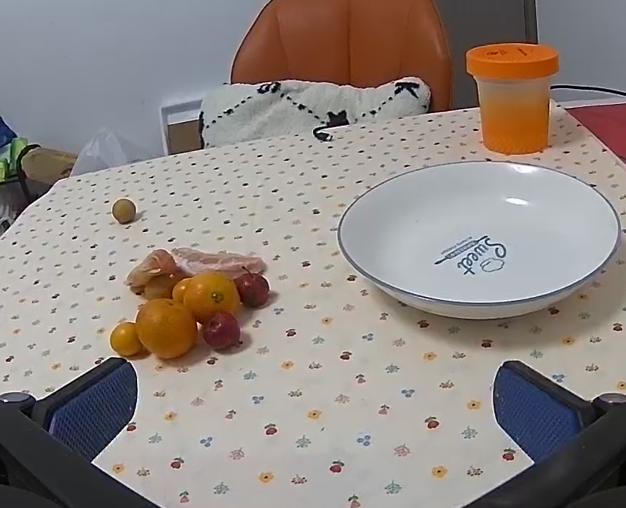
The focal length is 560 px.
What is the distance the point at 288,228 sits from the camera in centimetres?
51.0

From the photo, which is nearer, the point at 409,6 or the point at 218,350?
the point at 218,350

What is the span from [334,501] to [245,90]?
3.138 ft

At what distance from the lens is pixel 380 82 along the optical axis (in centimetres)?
111.0

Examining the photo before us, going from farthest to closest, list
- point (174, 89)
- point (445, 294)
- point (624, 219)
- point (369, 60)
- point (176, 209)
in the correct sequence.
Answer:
1. point (174, 89)
2. point (369, 60)
3. point (176, 209)
4. point (624, 219)
5. point (445, 294)

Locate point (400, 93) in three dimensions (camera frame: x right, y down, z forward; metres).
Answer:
(0.162, -0.297, 0.999)

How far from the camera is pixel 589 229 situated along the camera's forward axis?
38.0 cm

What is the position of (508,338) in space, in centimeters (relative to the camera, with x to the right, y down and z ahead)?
(12.3, 5.4, 33.5)

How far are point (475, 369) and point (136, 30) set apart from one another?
1834 mm

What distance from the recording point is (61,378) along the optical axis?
36.8 centimetres

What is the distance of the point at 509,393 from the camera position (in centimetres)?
12.5

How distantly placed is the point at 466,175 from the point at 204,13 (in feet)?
5.176

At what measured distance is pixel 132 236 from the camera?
0.553 m

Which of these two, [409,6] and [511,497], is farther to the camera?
[409,6]

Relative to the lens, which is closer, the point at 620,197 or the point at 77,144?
the point at 620,197

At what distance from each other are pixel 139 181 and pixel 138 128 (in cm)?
138.5

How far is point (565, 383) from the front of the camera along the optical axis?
11.52 inches

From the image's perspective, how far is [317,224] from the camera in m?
0.508

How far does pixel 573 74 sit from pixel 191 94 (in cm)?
130.4

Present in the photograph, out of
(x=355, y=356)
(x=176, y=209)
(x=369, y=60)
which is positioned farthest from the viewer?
(x=369, y=60)

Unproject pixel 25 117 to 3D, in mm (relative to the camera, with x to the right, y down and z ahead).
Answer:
(-1110, -518, 1908)

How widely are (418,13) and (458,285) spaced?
0.799m

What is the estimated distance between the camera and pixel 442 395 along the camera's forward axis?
0.307m
